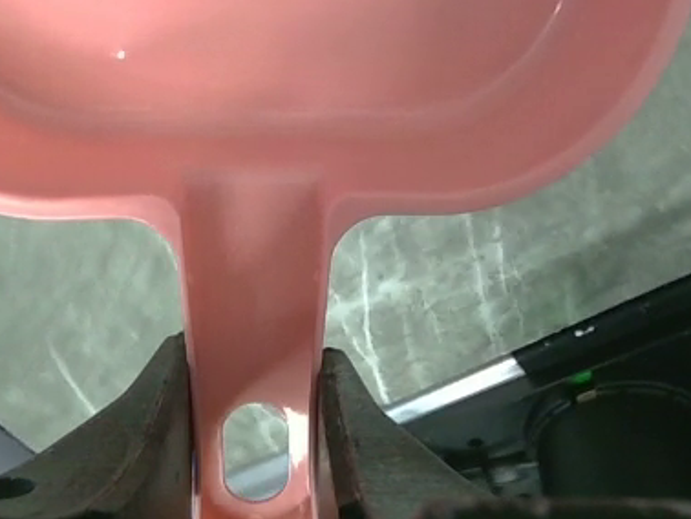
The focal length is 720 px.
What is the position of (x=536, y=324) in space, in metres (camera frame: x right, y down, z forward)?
(0.071, 0.024, 0.271)

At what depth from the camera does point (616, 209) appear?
0.788ft

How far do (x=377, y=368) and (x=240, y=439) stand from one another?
8.1 centimetres

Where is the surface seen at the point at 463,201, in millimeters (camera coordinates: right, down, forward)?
(19, -9, 120)

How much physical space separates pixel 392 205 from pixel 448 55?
33mm

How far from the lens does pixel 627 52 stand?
12.0cm

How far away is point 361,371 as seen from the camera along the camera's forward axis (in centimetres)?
29.4

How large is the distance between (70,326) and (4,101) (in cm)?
18.4

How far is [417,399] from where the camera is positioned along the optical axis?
0.299 metres

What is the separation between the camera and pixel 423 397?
0.978ft

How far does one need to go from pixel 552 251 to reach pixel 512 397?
6.6cm

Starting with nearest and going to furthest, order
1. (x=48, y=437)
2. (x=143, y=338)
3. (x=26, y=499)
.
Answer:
(x=26, y=499)
(x=143, y=338)
(x=48, y=437)

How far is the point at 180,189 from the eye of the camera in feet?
0.366

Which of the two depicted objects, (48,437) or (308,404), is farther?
(48,437)

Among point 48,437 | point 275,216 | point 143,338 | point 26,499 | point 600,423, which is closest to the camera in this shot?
point 26,499

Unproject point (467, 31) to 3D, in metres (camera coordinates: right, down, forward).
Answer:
(0.021, -0.041, 0.130)

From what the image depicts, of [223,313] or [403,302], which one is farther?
[403,302]

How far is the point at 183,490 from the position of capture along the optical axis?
0.110 m

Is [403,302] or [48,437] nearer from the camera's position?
[403,302]

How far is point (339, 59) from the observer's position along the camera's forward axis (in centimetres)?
13.1

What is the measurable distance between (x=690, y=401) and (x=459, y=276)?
93 millimetres

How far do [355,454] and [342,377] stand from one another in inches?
1.31

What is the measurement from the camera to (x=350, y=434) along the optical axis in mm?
96
